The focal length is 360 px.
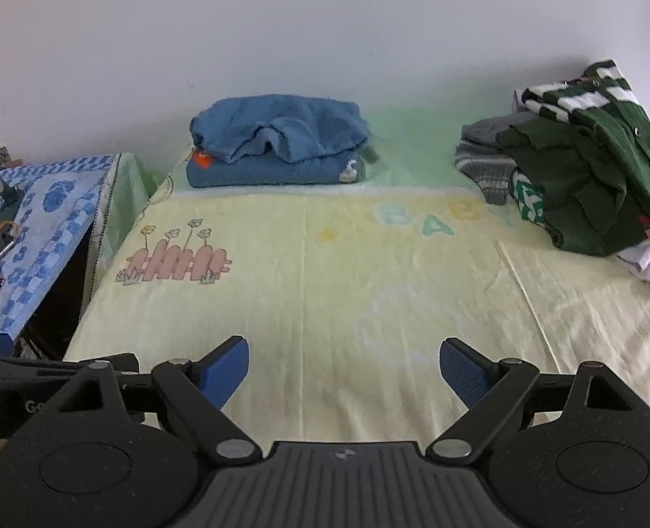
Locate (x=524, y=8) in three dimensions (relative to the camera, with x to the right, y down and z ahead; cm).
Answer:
(30.7, -40.1, 41.6)

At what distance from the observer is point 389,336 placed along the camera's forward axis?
0.972 ft

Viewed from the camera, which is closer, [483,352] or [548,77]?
[483,352]

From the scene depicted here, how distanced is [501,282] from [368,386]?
0.553 feet

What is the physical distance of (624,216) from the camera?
32.8cm

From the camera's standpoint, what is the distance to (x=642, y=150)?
0.35 meters

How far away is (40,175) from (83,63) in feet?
0.76

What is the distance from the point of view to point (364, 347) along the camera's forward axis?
11.42 inches

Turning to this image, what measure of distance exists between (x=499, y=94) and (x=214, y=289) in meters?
0.54

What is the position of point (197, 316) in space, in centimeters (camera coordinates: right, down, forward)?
(-11.3, 4.7, 31.4)

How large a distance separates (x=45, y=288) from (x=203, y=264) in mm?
238

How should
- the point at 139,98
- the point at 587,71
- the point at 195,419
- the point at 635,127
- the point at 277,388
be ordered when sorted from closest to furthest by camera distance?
the point at 195,419, the point at 277,388, the point at 635,127, the point at 587,71, the point at 139,98

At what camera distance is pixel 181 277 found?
34.7 cm

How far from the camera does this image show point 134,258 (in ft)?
1.21

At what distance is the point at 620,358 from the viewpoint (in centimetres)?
25.2

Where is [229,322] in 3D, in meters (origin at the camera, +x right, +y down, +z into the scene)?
(-0.082, 0.050, 0.309)

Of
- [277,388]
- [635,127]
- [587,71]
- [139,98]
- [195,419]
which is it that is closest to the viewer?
[195,419]

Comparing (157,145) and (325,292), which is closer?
(325,292)

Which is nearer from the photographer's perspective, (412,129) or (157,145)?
(412,129)

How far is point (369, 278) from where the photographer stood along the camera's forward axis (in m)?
0.34

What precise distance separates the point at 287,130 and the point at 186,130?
0.27 metres

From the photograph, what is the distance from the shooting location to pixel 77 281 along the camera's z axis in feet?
1.53

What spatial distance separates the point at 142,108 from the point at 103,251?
27.5cm
